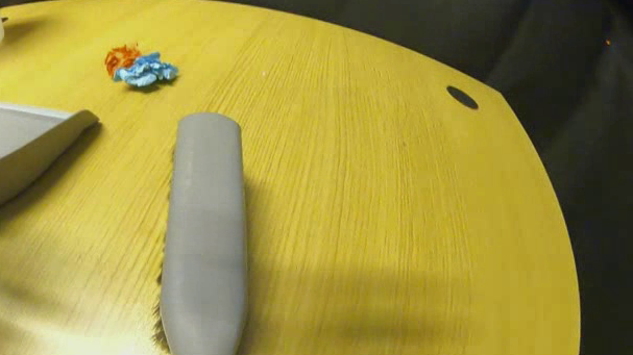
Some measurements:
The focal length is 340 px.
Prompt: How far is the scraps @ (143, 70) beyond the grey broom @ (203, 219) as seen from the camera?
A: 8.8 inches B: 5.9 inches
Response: B

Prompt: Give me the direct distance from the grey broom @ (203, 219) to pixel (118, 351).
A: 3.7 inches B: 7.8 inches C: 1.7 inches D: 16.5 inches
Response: A

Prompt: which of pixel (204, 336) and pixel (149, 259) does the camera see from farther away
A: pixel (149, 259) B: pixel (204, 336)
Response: A

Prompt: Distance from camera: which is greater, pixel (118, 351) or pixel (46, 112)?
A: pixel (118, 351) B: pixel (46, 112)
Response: B

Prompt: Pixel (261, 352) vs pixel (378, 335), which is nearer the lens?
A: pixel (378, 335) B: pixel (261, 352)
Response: B

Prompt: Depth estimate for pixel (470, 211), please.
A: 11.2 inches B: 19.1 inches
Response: A

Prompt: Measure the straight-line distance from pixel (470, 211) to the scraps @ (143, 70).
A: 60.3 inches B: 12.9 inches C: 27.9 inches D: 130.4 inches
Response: B

